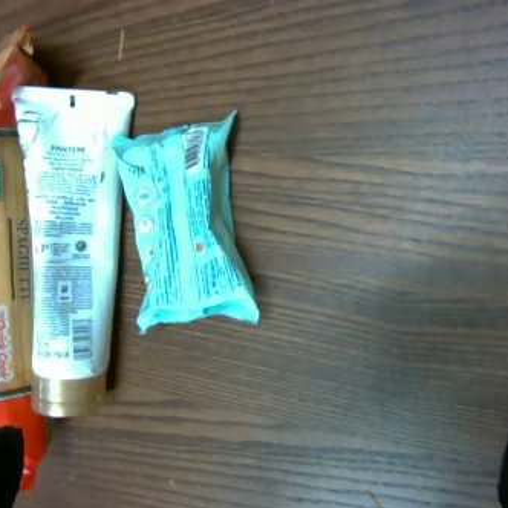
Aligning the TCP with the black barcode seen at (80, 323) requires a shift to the left.
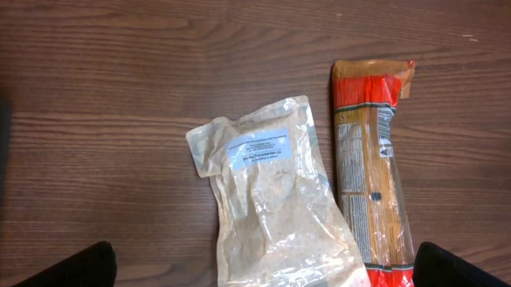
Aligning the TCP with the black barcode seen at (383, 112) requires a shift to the right.
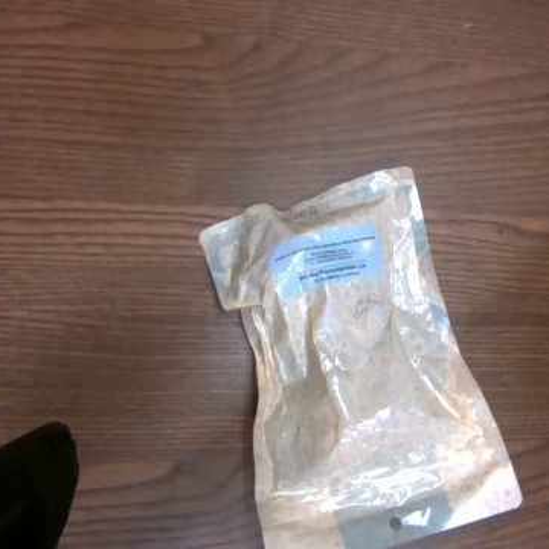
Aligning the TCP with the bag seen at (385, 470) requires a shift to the right.
